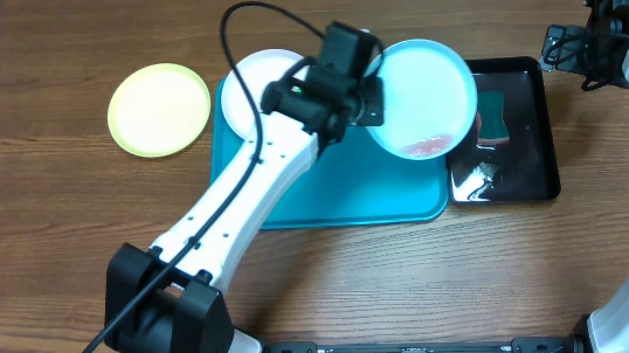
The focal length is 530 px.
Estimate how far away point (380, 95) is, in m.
0.704
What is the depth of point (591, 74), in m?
0.760
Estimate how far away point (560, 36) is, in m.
0.783
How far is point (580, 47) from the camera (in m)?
0.747
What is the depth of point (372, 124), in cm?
71.2
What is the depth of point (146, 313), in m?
0.452
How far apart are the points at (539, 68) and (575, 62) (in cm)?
5.2
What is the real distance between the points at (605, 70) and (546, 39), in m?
0.104
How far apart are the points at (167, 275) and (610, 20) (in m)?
0.522
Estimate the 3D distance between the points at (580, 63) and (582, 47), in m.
0.028
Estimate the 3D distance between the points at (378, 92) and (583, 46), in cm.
29.0
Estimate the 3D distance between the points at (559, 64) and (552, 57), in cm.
2.8
